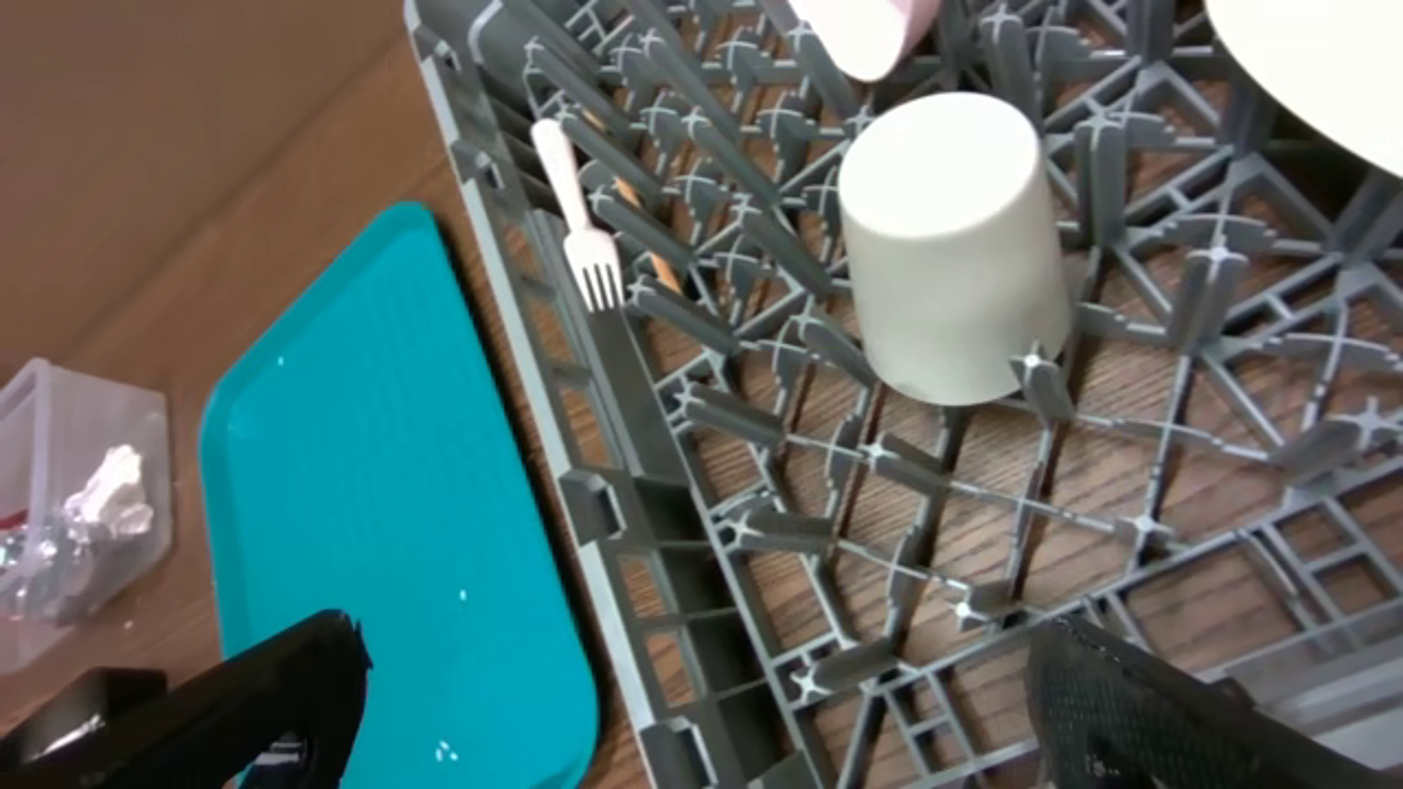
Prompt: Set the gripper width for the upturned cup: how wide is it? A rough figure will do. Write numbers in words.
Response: sixty-one millimetres

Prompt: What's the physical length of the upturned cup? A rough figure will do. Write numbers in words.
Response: one hundred two millimetres

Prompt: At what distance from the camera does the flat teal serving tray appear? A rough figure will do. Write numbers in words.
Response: four hundred seventy-five millimetres

